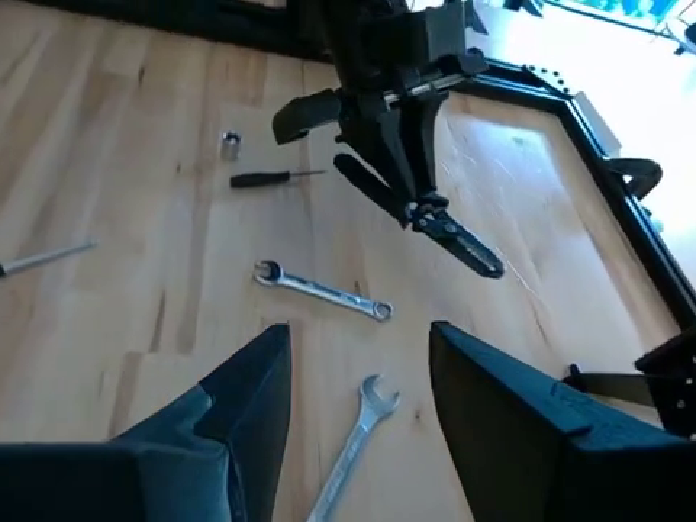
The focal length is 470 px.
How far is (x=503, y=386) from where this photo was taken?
0.074 metres

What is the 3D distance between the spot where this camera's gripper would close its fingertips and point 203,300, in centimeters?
24.7

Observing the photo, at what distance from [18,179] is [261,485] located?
374mm

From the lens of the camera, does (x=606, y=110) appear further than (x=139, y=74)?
Yes

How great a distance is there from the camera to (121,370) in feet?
0.934

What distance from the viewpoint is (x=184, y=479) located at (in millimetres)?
44

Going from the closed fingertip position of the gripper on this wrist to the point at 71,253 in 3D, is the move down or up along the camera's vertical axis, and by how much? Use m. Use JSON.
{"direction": "up", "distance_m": 0.025}

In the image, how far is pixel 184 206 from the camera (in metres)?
0.377

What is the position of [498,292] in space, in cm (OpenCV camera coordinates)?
(13.2, 2.8, 42.6)

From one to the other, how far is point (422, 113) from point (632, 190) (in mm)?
349

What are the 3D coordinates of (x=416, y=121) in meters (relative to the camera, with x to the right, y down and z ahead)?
(0.052, -0.108, 0.366)

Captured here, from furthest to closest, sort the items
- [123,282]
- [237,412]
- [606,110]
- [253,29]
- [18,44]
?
[606,110]
[253,29]
[18,44]
[123,282]
[237,412]

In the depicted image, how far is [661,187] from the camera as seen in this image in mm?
642

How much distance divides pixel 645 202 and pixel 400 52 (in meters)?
0.439

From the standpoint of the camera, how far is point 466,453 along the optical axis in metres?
0.086

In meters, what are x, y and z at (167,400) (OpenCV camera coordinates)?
(-0.112, 0.086, 0.282)

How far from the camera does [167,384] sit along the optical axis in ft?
0.945

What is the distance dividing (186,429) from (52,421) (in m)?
0.256

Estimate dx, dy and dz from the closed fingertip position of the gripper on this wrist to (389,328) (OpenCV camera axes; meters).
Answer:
(0.027, 0.033, 0.256)

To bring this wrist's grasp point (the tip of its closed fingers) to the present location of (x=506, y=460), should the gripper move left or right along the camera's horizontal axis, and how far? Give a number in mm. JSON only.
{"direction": "right", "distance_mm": 20}

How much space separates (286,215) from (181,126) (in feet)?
0.450

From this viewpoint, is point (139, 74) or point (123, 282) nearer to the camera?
point (123, 282)

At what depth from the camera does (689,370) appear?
356 millimetres

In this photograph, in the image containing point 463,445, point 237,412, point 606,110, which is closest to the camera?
point 237,412

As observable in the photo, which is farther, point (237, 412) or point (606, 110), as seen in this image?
point (606, 110)

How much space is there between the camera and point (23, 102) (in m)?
0.392

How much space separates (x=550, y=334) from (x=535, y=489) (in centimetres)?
38.0
